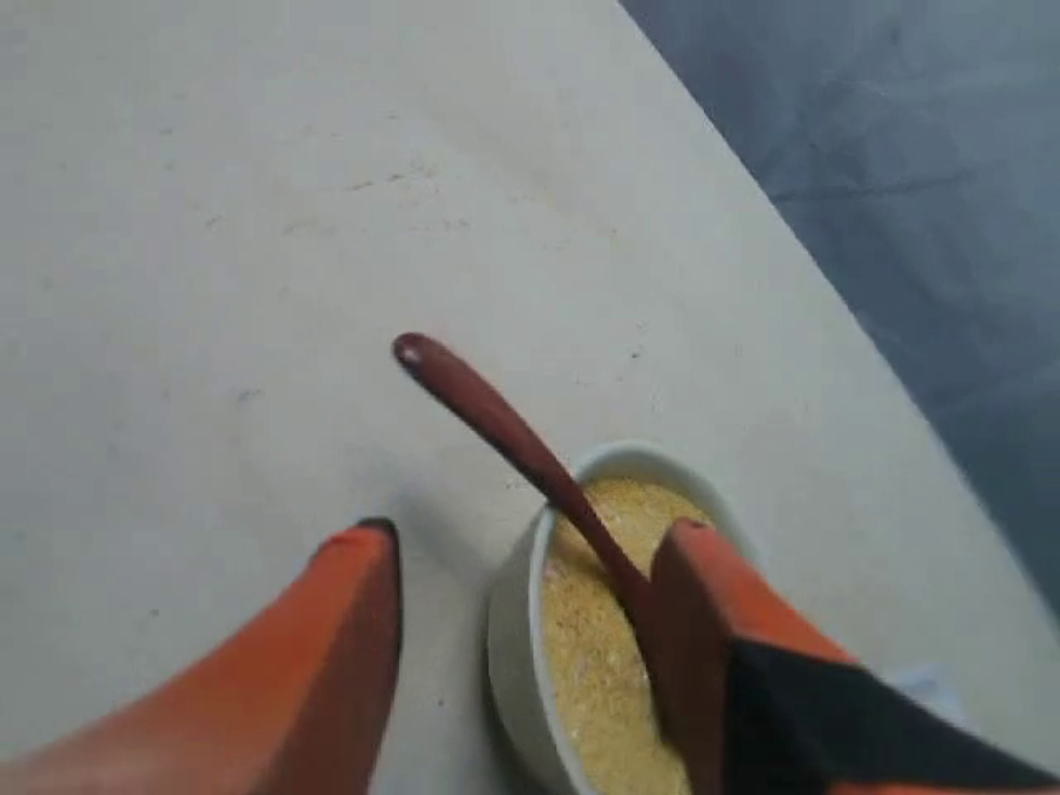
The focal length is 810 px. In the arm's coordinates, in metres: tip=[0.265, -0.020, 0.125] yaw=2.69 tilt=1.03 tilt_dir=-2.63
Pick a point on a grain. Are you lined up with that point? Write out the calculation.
Grain: at (598, 671)
Spot straight below the gripper: (158, 644)
Error right in the picture: about 0.116 m
Error up in the picture: about -0.004 m
Picture right, in the arm's axes = (cos(yaw), sin(yaw)) = (cos(2.69), sin(2.69)) = (-0.900, 0.436)
Picture up, in the arm's axes = (-sin(yaw), cos(yaw)) = (-0.436, -0.900)
Move = error right * picture right + error up * picture up = 0.116 * (-0.900, 0.436) + (-0.004) * (-0.436, -0.900) = (-0.103, 0.054) m
Goal = tip + move = (0.265, -0.020) + (-0.103, 0.054) = (0.162, 0.034) m
Distance to move = sqrt((-0.103)^2 + 0.054^2) = 0.116 m
Lined up (within 0.02 m)? 0.116 >= 0.02, so no
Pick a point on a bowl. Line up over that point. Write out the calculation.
Bowl: at (517, 666)
Spot straight below the gripper: (158, 644)
Error right in the picture: about 0.085 m
Error up in the picture: about -0.004 m
Picture right, in the arm's axes = (cos(yaw), sin(yaw)) = (cos(2.69), sin(2.69)) = (-0.900, 0.436)
Picture up, in the arm's axes = (-sin(yaw), cos(yaw)) = (-0.436, -0.900)
Move = error right * picture right + error up * picture up = 0.085 * (-0.900, 0.436) + (-0.004) * (-0.436, -0.900) = (-0.075, 0.041) m
Goal = tip + move = (0.265, -0.020) + (-0.075, 0.041) = (0.190, 0.021) m
Distance to move = sqrt((-0.075)^2 + 0.041^2) = 0.085 m
Lined up before the move (within 0.02 m)? 0.085 >= 0.02, so no
